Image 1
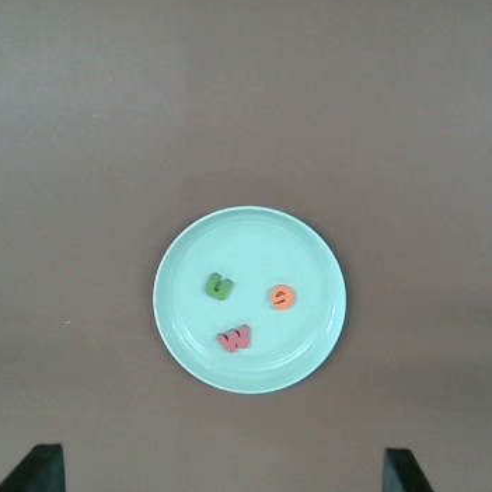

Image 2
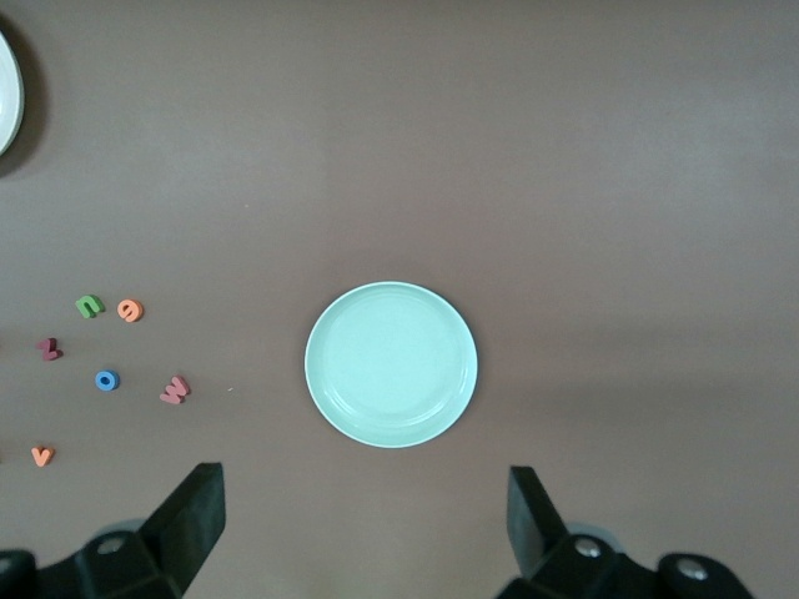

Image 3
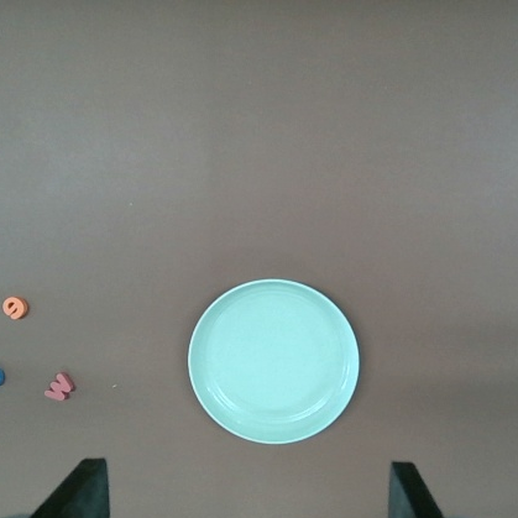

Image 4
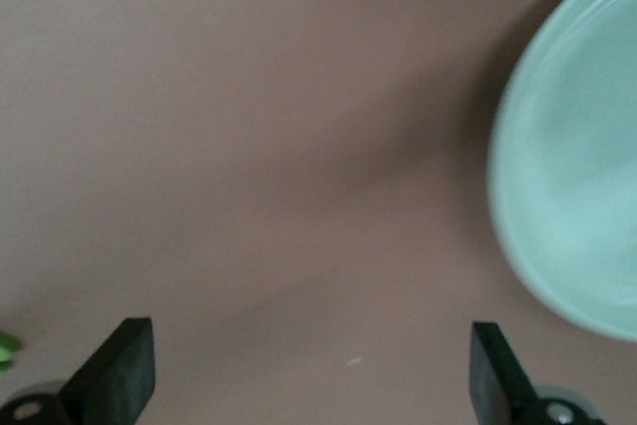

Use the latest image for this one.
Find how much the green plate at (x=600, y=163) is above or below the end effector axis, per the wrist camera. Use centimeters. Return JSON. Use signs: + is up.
{"up_cm": 3.7}

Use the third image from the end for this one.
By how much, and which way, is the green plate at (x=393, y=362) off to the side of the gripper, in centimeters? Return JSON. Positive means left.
{"left_cm": -0.3}

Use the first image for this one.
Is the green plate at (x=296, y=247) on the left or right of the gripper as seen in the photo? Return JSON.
{"answer": "right"}

